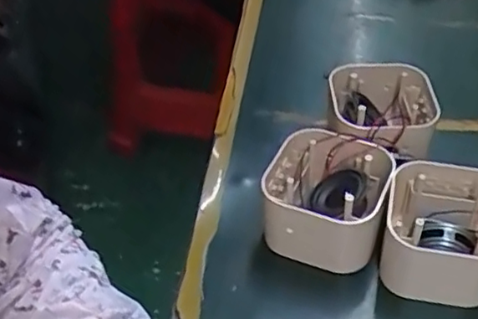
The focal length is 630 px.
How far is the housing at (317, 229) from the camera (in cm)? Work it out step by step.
Edge pixels: (340, 134), (303, 263)
Actual size ≈ 10.5 cm
Size in pixels = √((340 − 303)² + (263 − 134)²) = 134 px
Depth = focal length × actual size / size in pixels = 630 × 10.5 / 134 = 49.4 cm
